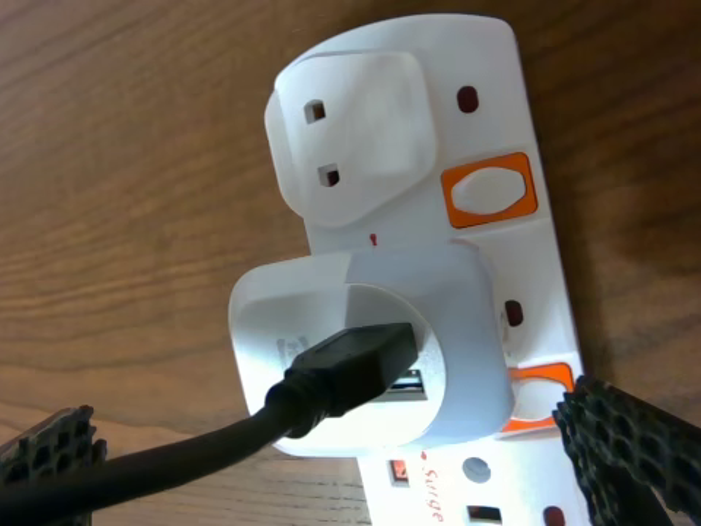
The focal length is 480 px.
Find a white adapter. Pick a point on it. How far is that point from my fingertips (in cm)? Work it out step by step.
Where the fingertips would meet: at (310, 435), depth ~ 9.5 cm
White adapter: at (405, 151), depth ~ 12.1 cm
Forward = object depth - fingertip depth = 12.1 - 9.5 = 2.6 cm
Right of the fingertips ~ 2.4 cm
Down from the fingertips ~ -6.3 cm
Total distance = sqrt(forward**2 + right**2 + down**2) = sqrt(2.6**2 + 2.4**2 + (-6.3)**2) = 7.2 cm
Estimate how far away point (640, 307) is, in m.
0.126
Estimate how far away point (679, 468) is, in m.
0.066
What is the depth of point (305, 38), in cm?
16.0
